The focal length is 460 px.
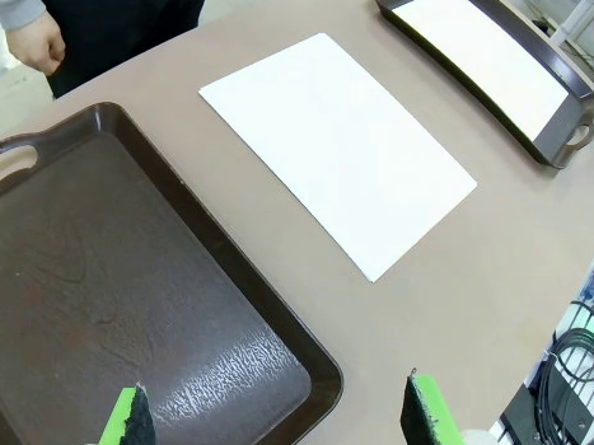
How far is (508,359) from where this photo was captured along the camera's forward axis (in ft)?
1.549

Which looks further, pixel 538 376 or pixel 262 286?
pixel 538 376

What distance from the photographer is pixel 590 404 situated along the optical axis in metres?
0.629

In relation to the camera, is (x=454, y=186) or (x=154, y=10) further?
(x=154, y=10)

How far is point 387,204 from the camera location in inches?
20.32

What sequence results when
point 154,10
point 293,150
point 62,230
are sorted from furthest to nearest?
point 154,10 > point 293,150 > point 62,230

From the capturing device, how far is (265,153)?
19.92 inches

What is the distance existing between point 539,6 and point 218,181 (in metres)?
3.311

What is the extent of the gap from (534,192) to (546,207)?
0.027 metres

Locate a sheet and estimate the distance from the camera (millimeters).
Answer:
(337, 148), 532 millimeters

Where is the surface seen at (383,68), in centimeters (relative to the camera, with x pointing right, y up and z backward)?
(12.3, 21.7, -61.3)

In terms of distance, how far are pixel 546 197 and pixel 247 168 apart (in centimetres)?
42.5

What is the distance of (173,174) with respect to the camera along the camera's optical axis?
440 millimetres

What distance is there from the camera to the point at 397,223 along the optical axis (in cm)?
50.9

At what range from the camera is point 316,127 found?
0.538m

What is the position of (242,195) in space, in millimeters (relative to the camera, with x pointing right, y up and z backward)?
(-57, 29, -477)

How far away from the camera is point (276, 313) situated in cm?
41.6

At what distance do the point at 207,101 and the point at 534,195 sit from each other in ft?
1.494
